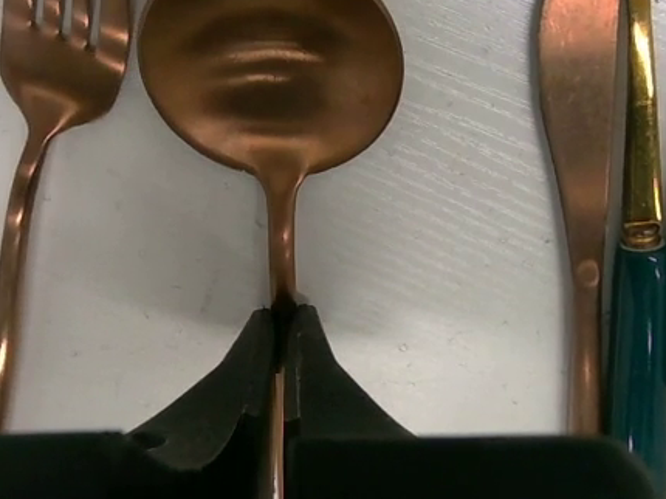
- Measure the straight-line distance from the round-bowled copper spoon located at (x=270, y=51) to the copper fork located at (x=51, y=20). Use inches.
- Looks like 1.8 inches.
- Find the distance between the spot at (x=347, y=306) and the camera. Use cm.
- I'd say 14.9 centimetres.
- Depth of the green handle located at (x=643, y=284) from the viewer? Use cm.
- Somewhere near 13.3 centimetres.
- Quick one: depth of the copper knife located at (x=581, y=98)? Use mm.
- 122 millimetres, roughly.
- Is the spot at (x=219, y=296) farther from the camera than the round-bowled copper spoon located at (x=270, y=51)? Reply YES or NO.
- YES
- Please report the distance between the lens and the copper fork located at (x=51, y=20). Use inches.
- Somewhere near 4.8 inches.
